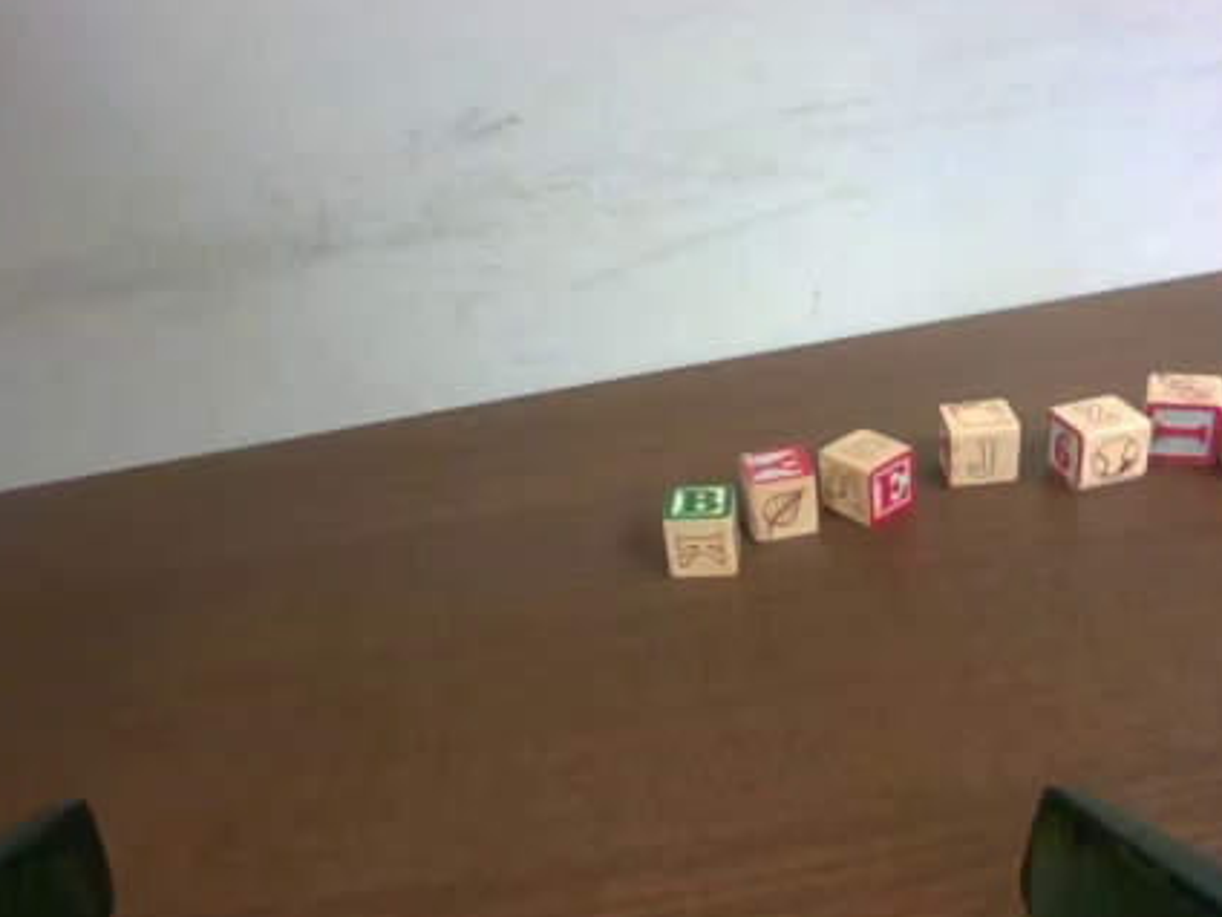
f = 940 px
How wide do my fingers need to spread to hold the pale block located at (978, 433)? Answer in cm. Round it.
3 cm

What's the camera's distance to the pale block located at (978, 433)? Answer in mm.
424 mm

